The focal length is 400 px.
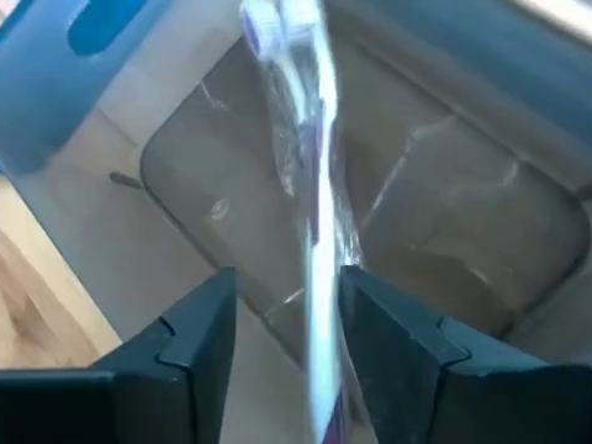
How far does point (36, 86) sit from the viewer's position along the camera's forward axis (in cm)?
14.5

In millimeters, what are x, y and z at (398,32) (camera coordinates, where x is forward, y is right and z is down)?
(171, 43, -79)

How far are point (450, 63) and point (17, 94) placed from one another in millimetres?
169

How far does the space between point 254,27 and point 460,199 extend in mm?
114

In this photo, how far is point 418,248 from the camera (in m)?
0.165

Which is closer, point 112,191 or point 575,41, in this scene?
point 575,41

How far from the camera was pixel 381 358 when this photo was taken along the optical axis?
0.275 feet

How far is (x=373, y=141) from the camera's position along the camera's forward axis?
0.573ft

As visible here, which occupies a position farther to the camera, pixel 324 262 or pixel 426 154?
pixel 426 154

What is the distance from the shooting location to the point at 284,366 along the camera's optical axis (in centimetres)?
17.1

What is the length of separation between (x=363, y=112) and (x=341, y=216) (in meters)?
0.050

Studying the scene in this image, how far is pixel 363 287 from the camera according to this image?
0.305 ft

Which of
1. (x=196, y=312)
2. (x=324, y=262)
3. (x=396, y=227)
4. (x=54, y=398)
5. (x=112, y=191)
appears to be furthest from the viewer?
(x=112, y=191)

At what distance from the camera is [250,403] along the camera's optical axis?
0.172 metres

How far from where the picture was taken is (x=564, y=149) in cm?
15.4

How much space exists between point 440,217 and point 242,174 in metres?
0.088

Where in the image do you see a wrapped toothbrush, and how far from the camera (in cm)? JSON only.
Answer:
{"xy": [312, 234], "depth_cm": 15.1}

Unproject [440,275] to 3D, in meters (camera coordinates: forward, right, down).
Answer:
(0.161, 0.056, 0.021)
